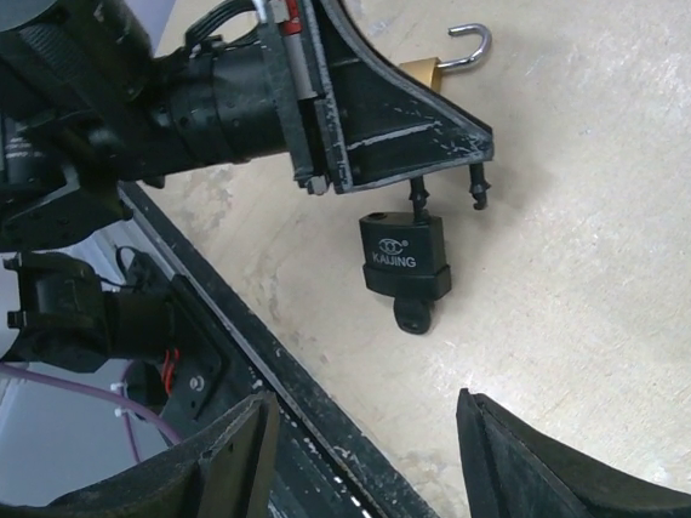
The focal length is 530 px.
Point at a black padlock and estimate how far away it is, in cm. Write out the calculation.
Position in the image: (406, 271)
Edges: (397, 213), (417, 334)
Apparent span = sqrt((417 - 397)**2 + (334 - 213)**2) = 123 px
Physical span ~ 8.0 cm
Depth = focal length * physical span / apparent span = 530 * 8.0 / 123 = 34.5 cm
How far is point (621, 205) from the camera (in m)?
0.278
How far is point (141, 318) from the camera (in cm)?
47.4
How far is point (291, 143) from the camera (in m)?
0.254
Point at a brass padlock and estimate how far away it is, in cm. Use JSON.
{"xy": [428, 68], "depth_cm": 35.1}
